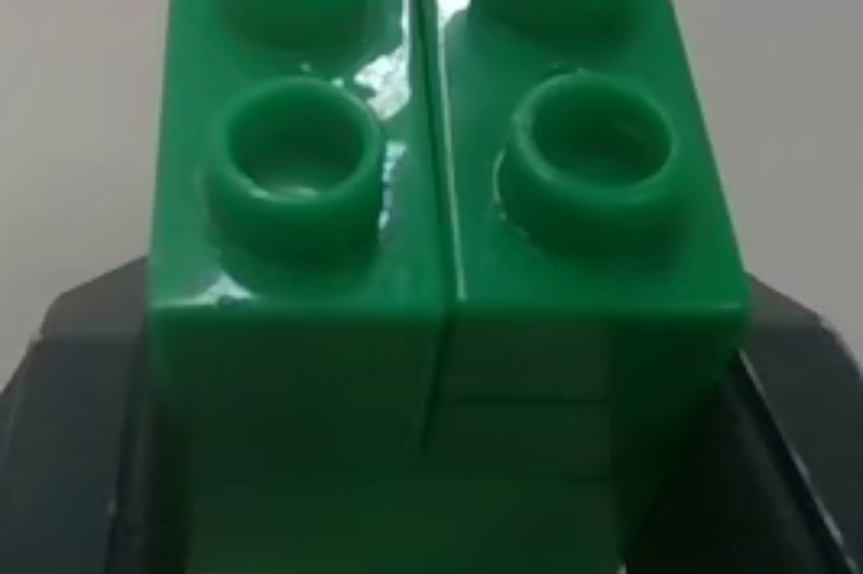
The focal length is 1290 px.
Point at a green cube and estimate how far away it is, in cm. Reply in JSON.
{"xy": [300, 257], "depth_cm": 7.1}
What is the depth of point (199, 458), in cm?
8.1
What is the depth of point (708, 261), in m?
0.070
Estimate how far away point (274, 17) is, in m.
0.082
